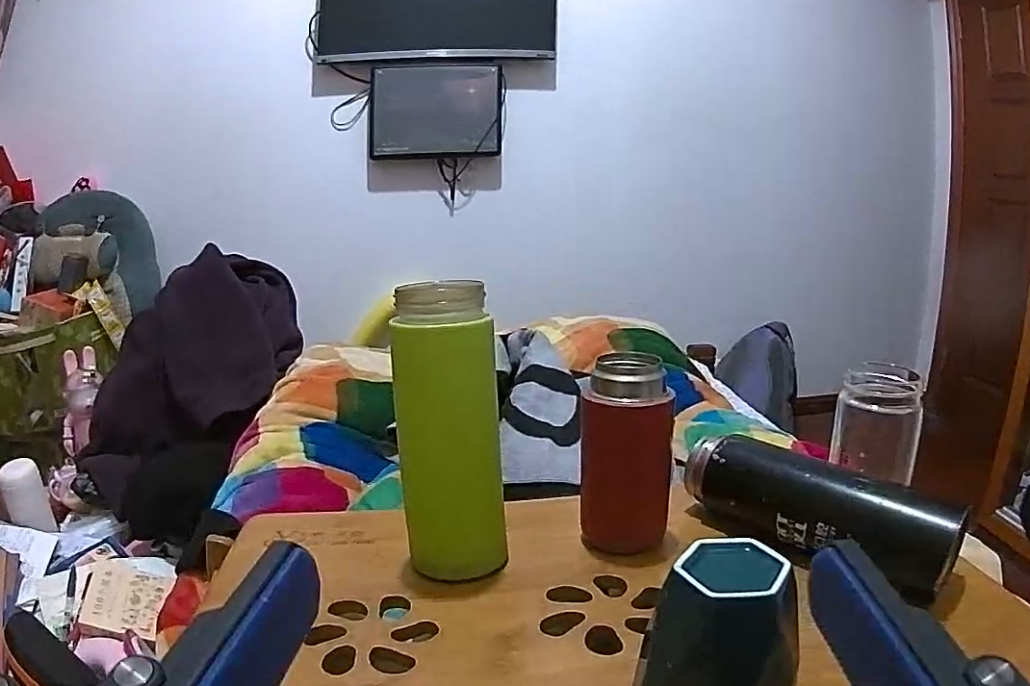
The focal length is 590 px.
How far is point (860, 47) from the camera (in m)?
1.937
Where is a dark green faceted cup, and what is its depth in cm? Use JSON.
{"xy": [715, 662], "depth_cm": 19.5}
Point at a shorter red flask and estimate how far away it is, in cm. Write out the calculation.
Pixel: (626, 455)
Edges: (580, 451), (671, 451)
Size in the image = 671 - 580 = 91 px
Physical size ≈ 5.9 cm
Depth = focal length × physical size / size in the image = 590 × 5.9 / 91 = 38.3 cm
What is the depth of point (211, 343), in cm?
89.4
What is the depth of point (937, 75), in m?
2.043
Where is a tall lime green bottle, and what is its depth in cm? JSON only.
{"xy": [448, 431], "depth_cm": 33.6}
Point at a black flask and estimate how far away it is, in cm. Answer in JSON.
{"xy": [831, 518], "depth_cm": 34.6}
